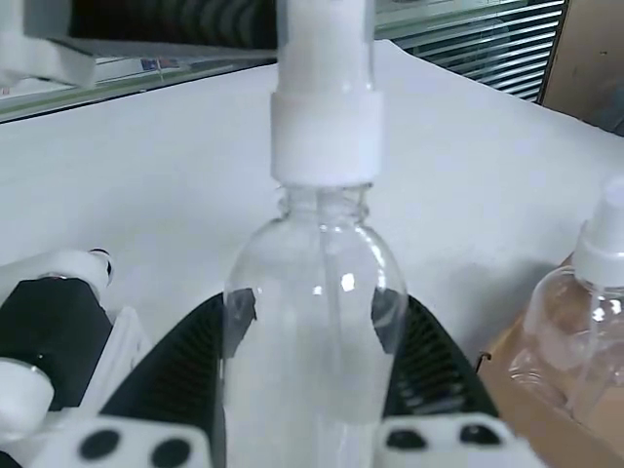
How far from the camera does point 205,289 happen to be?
0.30m

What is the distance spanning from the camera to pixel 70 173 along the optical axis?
0.42m

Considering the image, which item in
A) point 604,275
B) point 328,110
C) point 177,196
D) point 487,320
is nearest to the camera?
point 328,110

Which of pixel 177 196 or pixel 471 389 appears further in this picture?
pixel 177 196

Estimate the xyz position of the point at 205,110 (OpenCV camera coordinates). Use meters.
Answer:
(-0.137, -0.146, 0.518)

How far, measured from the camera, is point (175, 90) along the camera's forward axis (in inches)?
22.24

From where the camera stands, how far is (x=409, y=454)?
0.07 meters

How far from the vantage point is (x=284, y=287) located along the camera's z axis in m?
0.10

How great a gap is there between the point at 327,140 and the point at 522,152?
1.325 ft

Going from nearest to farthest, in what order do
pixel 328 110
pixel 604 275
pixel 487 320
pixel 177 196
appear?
pixel 328 110
pixel 604 275
pixel 487 320
pixel 177 196

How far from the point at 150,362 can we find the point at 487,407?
2.71 inches

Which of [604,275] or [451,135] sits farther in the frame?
[451,135]

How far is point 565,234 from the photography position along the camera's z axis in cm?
34.0

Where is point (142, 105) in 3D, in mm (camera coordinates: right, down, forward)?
(-215, -155, 531)

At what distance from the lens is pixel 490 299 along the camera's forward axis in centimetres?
29.2

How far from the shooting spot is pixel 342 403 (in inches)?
4.02

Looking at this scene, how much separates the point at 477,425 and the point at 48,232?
36.6 centimetres

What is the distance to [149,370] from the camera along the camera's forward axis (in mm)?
91

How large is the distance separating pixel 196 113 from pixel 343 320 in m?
0.47

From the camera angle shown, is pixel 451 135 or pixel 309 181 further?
pixel 451 135

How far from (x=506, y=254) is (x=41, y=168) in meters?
0.43

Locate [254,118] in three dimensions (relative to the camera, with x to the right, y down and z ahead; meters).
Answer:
(-0.075, -0.132, 0.499)

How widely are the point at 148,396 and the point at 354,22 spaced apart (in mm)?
79
